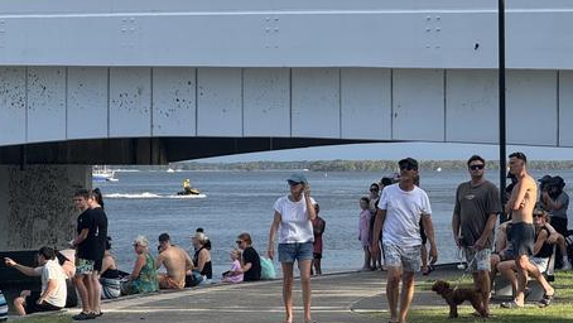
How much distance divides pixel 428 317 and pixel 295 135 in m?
12.6

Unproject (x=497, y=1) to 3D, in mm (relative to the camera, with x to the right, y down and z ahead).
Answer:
(3779, -2855, 26431)

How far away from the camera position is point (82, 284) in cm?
1726

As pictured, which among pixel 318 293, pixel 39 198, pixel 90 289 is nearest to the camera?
pixel 90 289

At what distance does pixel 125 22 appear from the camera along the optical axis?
29.6m

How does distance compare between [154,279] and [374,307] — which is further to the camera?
[154,279]

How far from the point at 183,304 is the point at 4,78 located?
13443 millimetres

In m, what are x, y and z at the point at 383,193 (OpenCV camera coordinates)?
(1.00, 0.33, 15.31)

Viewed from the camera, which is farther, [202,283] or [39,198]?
[39,198]

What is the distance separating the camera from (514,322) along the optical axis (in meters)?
15.7

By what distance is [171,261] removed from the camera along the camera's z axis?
76.2ft

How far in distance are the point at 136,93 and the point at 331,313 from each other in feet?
44.2

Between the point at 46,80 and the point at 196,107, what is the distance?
139 inches

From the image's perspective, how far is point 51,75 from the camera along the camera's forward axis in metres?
31.1

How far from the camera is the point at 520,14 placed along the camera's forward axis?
2625cm

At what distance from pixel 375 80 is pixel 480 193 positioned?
40.1 ft

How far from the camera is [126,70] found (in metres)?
30.3

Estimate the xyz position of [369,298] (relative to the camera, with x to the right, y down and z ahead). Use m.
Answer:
(1.11, 1.84, 19.89)

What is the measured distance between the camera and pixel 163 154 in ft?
135

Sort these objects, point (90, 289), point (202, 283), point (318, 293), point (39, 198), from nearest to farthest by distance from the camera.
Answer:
point (90, 289) < point (318, 293) < point (202, 283) < point (39, 198)

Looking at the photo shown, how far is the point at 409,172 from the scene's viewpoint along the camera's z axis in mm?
15056

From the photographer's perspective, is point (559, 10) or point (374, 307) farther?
point (559, 10)

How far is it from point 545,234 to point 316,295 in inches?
139
